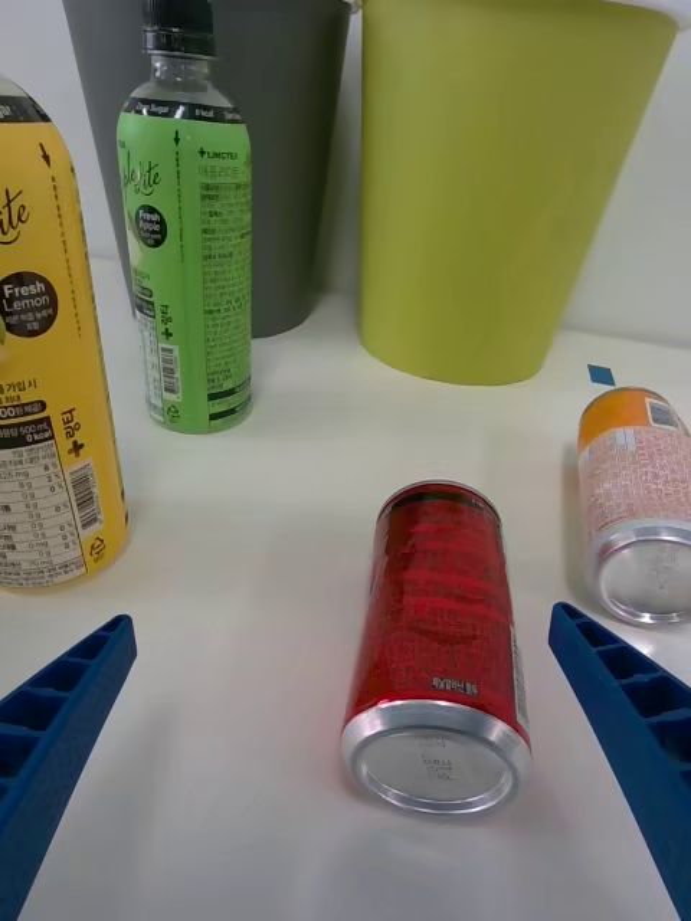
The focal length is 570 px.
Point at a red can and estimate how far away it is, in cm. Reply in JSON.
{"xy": [438, 632], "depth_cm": 16.2}
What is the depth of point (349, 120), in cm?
46.9
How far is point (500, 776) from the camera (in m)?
0.148
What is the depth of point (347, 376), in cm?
41.9
